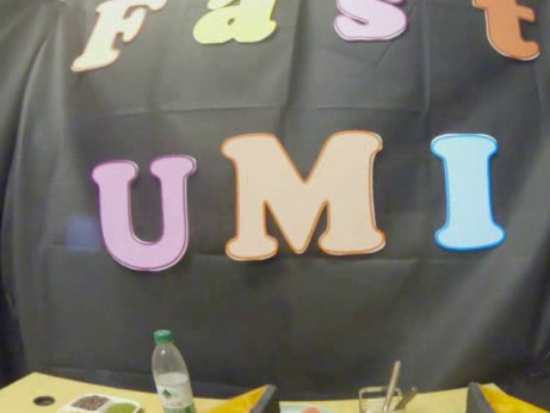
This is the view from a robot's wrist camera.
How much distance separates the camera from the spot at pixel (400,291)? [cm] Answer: 85.4 centimetres
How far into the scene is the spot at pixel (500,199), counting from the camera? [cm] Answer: 83.1 centimetres
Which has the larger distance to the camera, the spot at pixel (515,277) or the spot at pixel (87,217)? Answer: the spot at pixel (87,217)
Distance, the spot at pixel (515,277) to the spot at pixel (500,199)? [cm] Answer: 22.3 centimetres
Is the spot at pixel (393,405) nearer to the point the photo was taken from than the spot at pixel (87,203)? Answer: yes
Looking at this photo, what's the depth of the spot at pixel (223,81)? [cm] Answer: 96.5 centimetres
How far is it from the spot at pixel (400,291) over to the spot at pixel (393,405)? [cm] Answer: 33.2 centimetres
